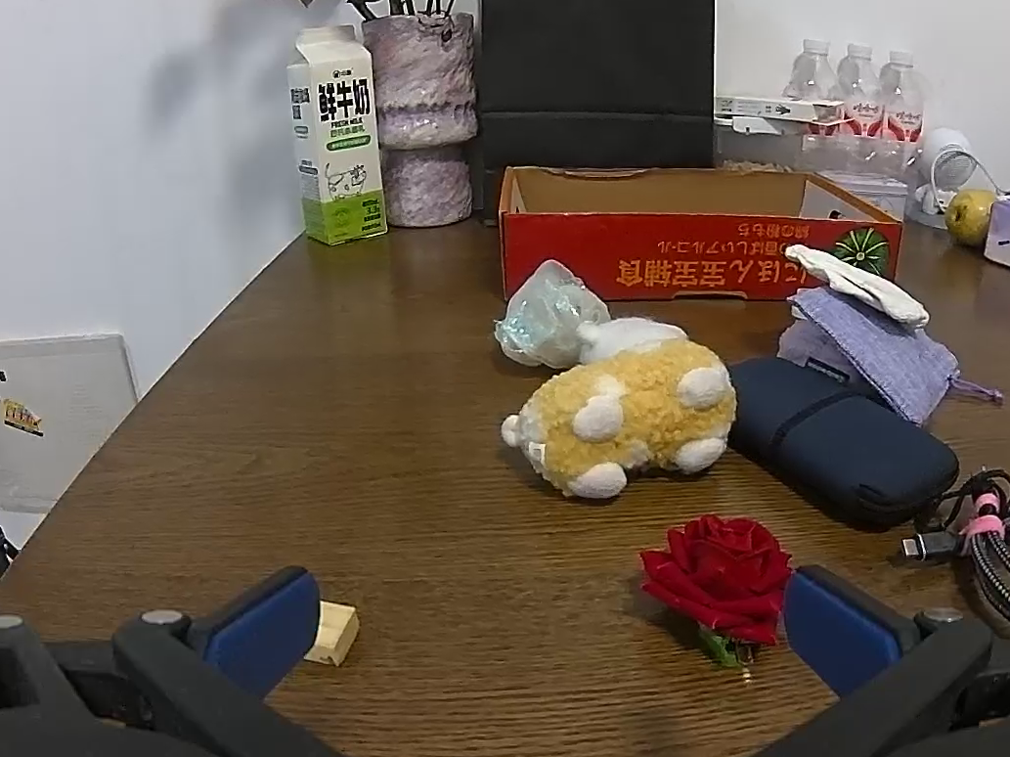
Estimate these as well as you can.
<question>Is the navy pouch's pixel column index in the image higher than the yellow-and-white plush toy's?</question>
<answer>yes</answer>
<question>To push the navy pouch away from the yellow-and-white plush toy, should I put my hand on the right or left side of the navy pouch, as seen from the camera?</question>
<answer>left</answer>
